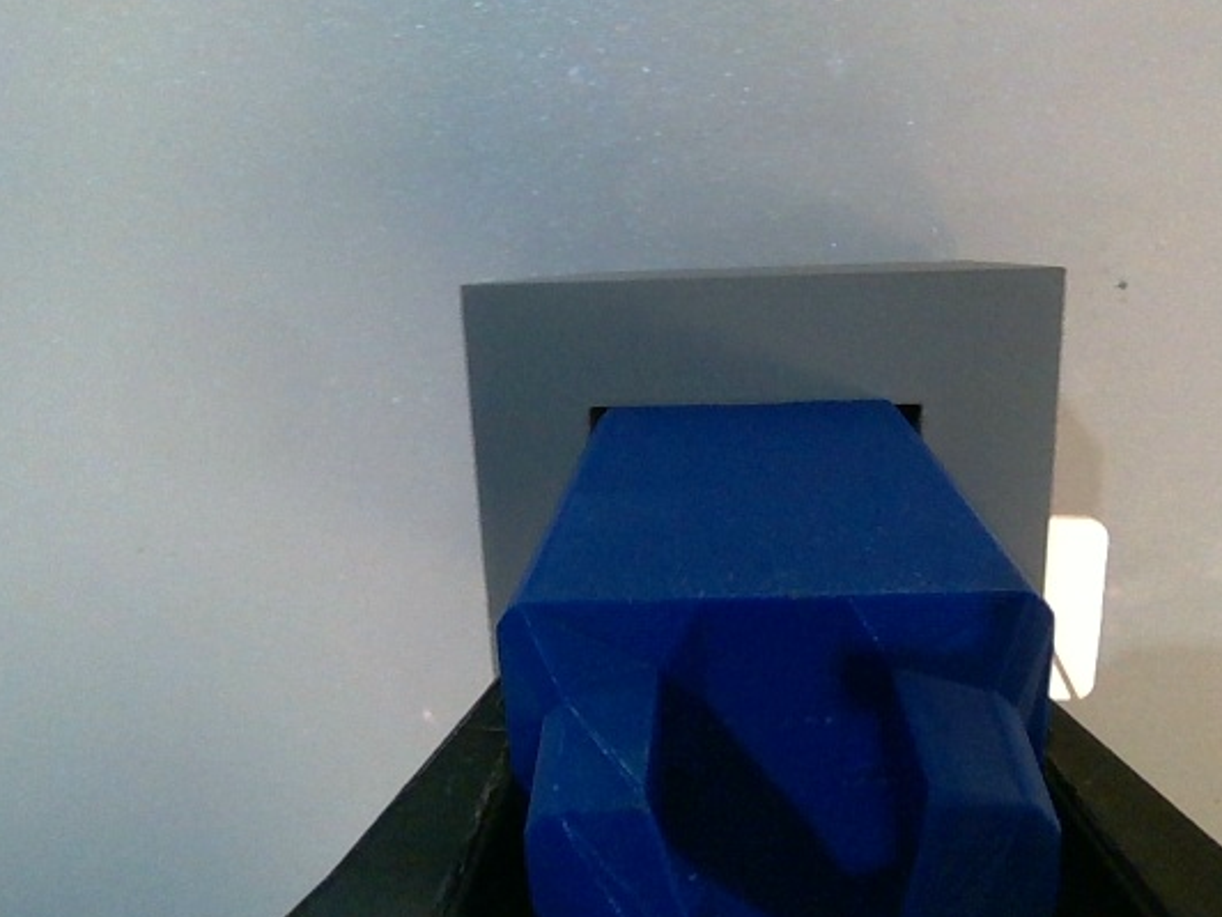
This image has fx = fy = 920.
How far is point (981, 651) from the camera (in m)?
0.072
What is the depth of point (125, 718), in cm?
24.7
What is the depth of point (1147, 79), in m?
0.189
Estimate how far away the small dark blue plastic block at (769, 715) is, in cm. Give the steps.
True span: about 4.3 cm
Edges: (510, 723), (1045, 708)
Span in the image = sqrt((1045 - 510)^2 + (723 - 708)^2) = 535 px
Depth = focal length * true span / span in the image = 920 * 4.3 / 535 = 7.4 cm
